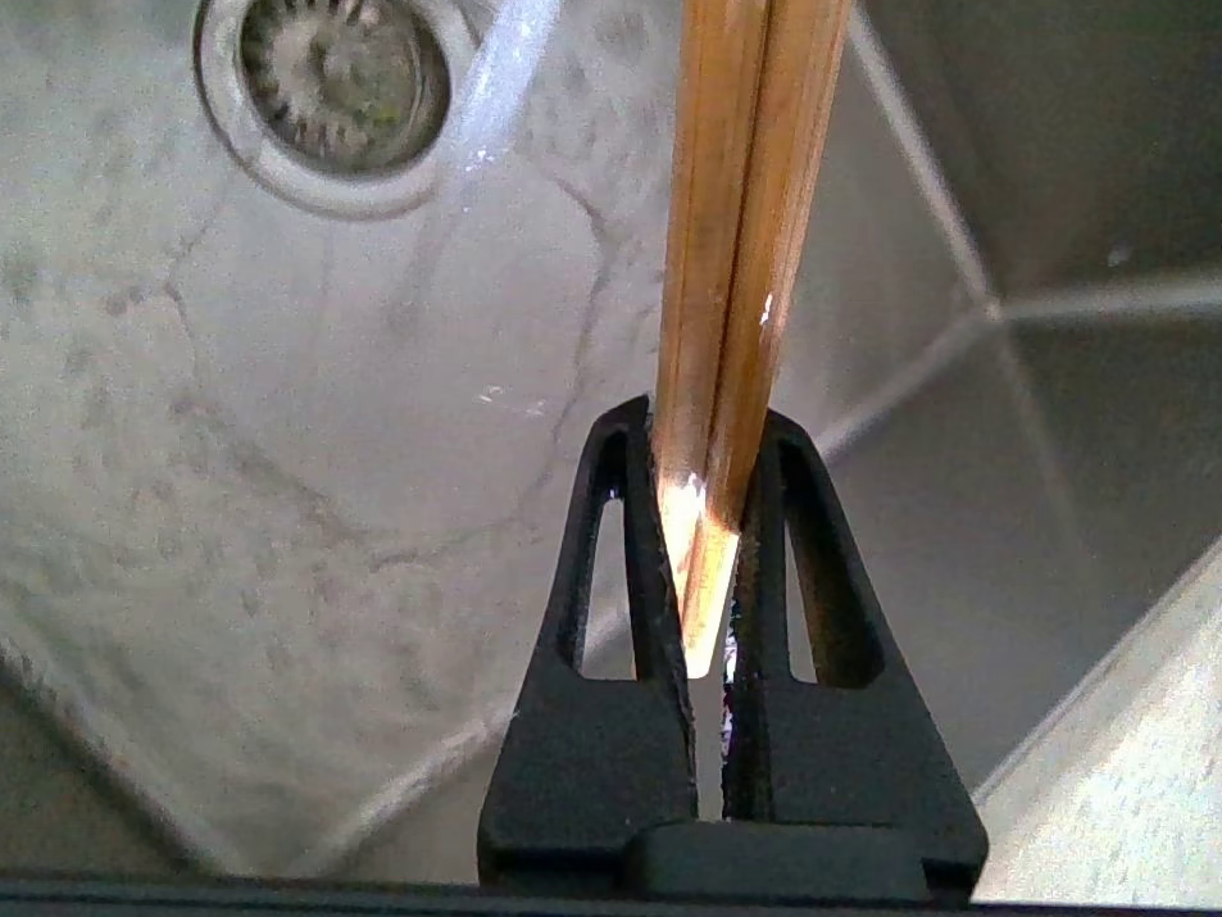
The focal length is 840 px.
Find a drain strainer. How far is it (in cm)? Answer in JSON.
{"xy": [328, 68], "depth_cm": 36.4}
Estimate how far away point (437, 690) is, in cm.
38.1
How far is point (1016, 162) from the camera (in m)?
0.399
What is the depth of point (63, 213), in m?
0.332
